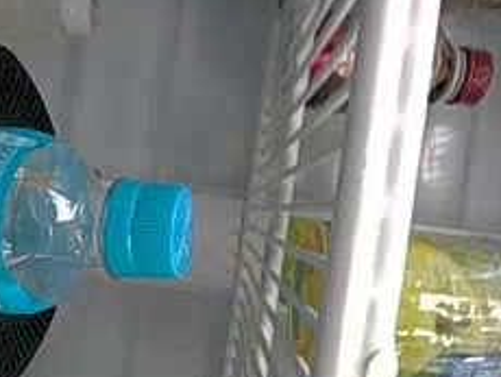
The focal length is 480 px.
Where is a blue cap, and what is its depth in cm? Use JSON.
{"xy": [147, 227], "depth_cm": 14.5}
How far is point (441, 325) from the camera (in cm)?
14.8
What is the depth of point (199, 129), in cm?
44.4
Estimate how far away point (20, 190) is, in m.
0.132
